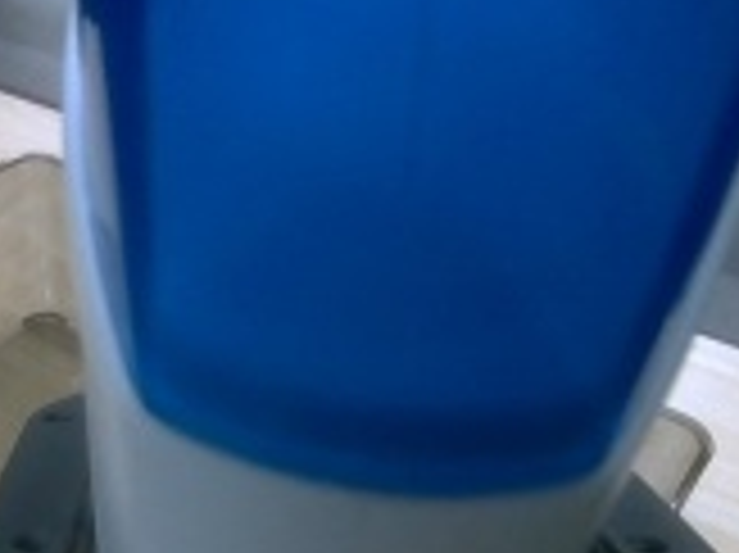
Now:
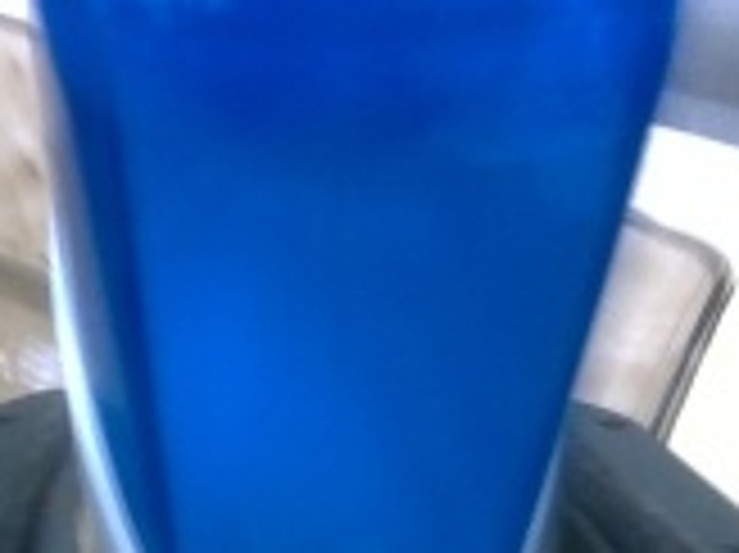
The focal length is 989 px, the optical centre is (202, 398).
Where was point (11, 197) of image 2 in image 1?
hidden
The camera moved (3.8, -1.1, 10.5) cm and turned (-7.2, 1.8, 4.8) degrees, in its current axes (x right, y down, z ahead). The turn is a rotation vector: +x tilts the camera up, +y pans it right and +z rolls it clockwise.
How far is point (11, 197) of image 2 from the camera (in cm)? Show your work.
Match in image 1: hidden, so can't triangulate
Depth ≈ 27.5 cm
